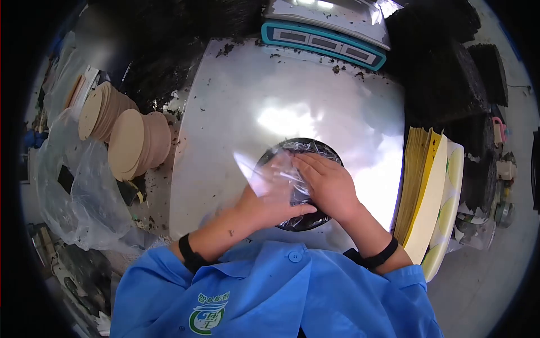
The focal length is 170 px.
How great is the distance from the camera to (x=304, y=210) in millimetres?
282

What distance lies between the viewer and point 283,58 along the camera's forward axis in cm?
36.8

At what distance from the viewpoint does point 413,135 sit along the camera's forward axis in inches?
14.39

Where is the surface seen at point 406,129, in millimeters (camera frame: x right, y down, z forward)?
(347, -112, 382)

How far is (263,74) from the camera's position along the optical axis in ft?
1.218

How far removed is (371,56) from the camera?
13.21 inches

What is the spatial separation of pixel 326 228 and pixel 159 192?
0.477m

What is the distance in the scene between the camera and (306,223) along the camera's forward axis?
0.318m

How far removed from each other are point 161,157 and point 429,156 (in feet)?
2.267

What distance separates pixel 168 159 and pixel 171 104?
0.151 metres

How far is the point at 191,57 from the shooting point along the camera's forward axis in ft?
1.211

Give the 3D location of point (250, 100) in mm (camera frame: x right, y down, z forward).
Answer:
(-72, -160, 373)

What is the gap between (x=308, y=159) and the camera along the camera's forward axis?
306mm

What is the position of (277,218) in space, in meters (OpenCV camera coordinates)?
(-0.007, 0.080, 0.273)

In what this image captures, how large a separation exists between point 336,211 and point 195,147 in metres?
0.331

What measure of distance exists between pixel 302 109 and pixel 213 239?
1.062 feet

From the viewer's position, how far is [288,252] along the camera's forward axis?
25.3 cm
